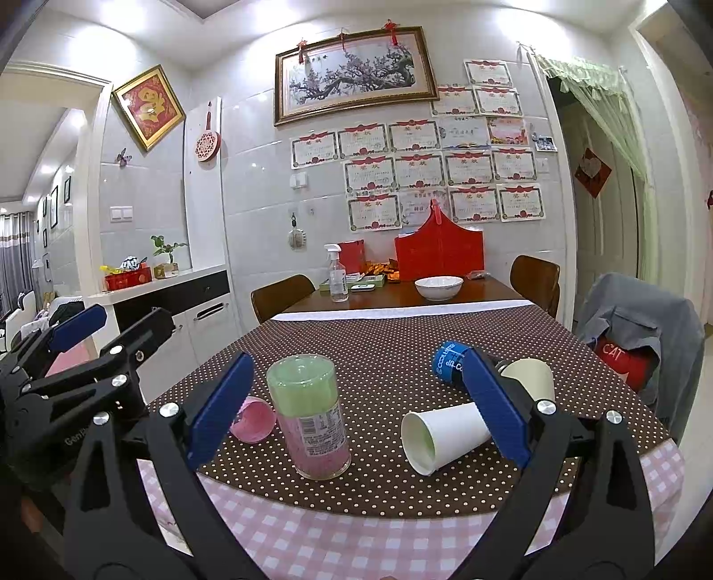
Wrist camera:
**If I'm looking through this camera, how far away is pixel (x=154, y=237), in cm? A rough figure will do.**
126 cm.

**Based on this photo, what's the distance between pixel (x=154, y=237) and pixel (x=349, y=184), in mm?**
1180 mm.

